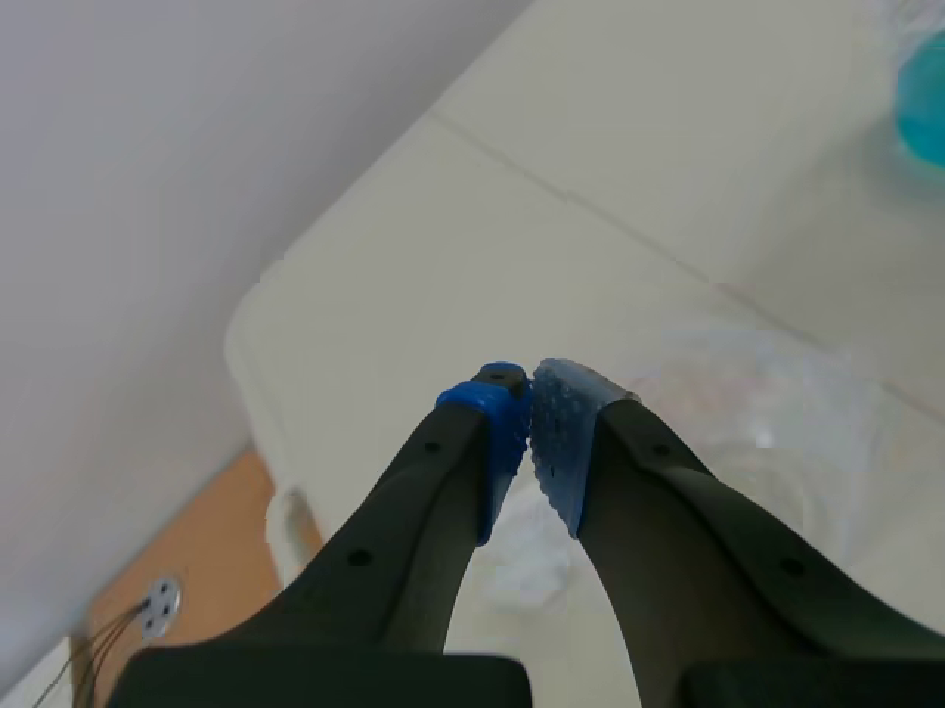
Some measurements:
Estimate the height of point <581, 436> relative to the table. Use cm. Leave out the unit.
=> 16.8
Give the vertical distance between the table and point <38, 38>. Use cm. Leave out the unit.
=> 20.7
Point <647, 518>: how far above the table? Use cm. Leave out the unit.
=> 17.7
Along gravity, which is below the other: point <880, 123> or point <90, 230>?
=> point <880, 123>
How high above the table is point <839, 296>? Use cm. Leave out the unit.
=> 0.0
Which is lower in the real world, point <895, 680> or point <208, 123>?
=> point <208, 123>
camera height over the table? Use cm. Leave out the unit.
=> 26.3
